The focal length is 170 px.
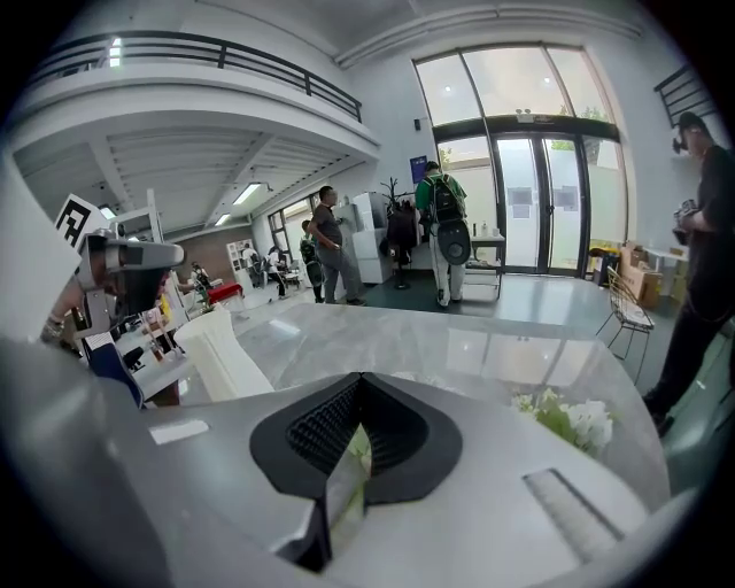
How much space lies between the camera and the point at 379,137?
2647 millimetres

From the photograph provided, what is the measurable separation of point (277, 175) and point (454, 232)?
3.658 meters

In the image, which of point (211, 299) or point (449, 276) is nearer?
point (449, 276)

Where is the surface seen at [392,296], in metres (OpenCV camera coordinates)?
(0.419, 0.129, 2.569)

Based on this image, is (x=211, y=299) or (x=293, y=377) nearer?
(x=293, y=377)

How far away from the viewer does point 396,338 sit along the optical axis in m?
0.468

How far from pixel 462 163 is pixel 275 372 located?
11.824 ft

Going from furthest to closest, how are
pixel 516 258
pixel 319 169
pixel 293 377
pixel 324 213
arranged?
pixel 319 169, pixel 516 258, pixel 324 213, pixel 293 377

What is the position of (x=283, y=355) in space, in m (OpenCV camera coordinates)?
(-0.239, 0.199, 0.466)

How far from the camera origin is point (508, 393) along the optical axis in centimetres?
23.2

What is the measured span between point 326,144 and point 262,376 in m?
2.818

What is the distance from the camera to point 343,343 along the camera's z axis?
485mm

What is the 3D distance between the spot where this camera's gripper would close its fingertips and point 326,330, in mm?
487

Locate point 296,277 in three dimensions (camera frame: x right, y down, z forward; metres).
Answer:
(-1.964, -0.318, 4.869)

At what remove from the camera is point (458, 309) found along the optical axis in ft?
6.199

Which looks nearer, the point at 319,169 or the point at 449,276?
the point at 449,276

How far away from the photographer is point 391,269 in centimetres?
335.3

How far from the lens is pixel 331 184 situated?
11.860 ft

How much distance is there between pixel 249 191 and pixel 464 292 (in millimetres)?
4080

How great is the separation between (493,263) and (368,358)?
7.519ft

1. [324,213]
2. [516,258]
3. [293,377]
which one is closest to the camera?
[293,377]

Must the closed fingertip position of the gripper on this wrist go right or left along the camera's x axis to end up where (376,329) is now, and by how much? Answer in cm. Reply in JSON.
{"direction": "right", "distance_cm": 4.4}

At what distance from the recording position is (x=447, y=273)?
1.849 m

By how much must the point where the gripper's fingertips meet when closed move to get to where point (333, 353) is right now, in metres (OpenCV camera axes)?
(-0.076, 0.124, 0.346)

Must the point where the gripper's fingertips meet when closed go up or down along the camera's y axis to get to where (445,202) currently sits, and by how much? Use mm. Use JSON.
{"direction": "up", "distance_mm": 893}

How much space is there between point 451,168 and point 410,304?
2497 mm

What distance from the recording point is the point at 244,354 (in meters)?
0.193
